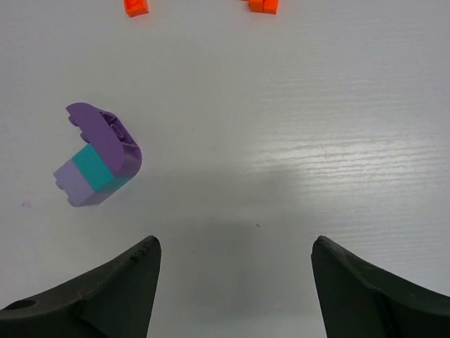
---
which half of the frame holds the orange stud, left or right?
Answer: left
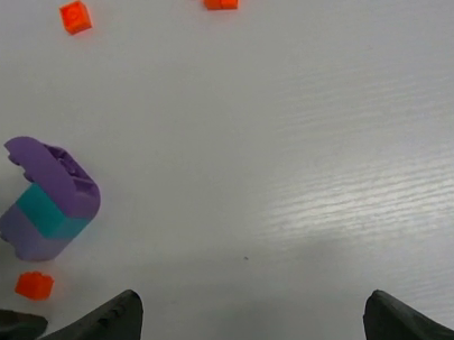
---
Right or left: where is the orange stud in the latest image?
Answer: left
